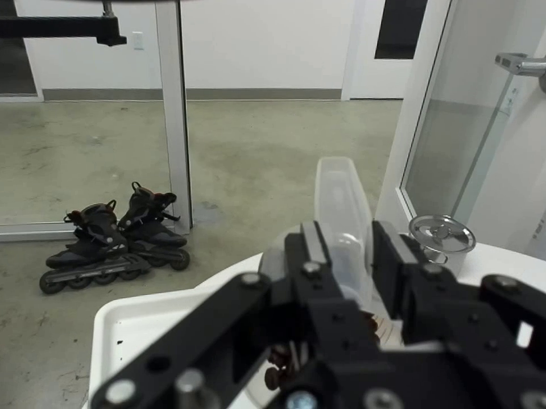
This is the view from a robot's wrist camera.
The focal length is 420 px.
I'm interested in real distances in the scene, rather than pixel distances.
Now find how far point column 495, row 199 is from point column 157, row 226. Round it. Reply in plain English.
Looks like 1.2 metres.
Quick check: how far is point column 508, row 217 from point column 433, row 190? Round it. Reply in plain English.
Around 0.7 metres.
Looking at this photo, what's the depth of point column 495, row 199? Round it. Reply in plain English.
1.0 metres or so.
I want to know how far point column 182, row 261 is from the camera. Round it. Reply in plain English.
Its depth is about 1.6 metres.
